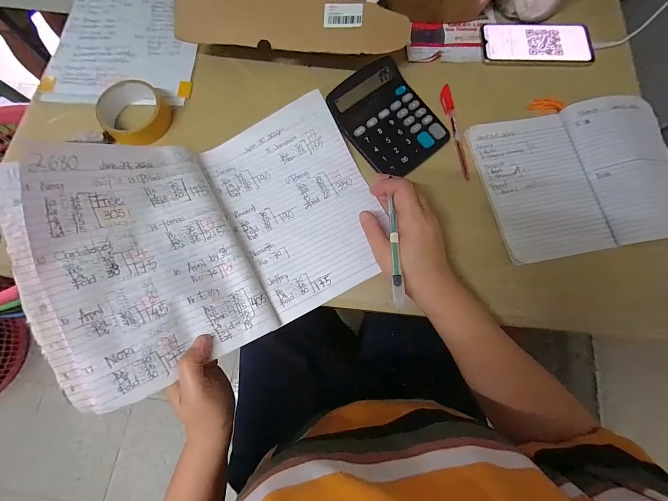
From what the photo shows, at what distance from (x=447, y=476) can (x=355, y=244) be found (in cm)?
23.6

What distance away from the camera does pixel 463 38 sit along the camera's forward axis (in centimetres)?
45.5

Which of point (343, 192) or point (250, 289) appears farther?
point (343, 192)

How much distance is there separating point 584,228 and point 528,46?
0.285 m

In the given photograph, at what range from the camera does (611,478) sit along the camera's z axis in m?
0.232

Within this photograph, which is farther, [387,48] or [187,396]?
[387,48]

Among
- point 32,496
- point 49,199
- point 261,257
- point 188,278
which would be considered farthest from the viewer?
point 32,496

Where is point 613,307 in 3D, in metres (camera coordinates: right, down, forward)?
(0.364, 0.074, 0.382)

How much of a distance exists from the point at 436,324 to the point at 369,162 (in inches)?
8.55

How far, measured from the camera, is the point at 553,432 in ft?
0.918

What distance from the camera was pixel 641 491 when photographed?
213 mm

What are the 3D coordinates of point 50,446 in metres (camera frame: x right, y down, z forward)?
(-0.868, 0.602, 0.895)

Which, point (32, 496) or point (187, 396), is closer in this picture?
point (187, 396)

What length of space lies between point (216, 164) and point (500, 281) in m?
0.388

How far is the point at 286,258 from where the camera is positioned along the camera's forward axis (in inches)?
14.25

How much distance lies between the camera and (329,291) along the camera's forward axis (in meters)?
0.351

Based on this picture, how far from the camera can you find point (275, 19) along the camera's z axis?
387mm

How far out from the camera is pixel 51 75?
43.6cm

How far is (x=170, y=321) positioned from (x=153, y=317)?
0.015 m

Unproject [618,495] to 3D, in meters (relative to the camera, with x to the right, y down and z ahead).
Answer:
(0.209, 0.180, 0.216)

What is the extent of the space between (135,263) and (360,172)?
0.918 ft

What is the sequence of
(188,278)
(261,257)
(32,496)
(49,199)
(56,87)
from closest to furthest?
(49,199), (188,278), (261,257), (56,87), (32,496)

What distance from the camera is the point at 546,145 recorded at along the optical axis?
39.6cm
